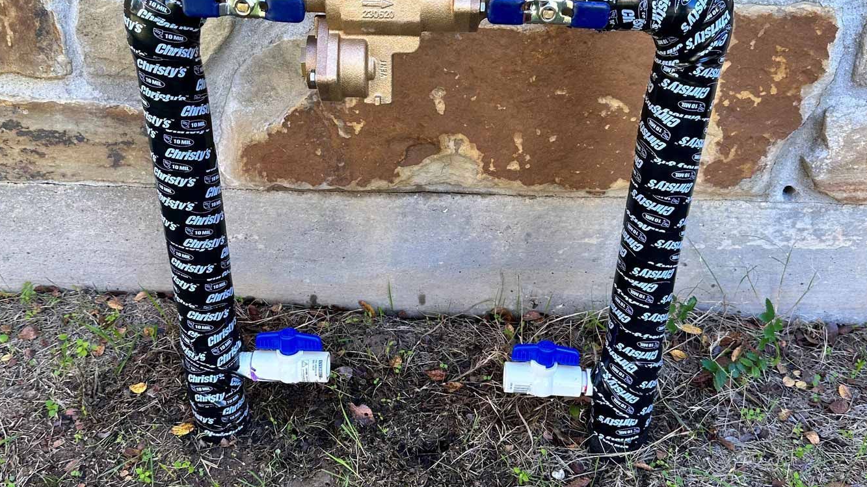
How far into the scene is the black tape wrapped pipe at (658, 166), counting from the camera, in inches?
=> 36 in
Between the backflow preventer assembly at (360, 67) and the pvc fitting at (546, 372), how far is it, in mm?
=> 391 mm
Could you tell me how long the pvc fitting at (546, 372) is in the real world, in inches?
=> 3 in
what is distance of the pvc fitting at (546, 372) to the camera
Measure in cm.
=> 104 cm
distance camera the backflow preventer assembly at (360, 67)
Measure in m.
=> 0.83 m
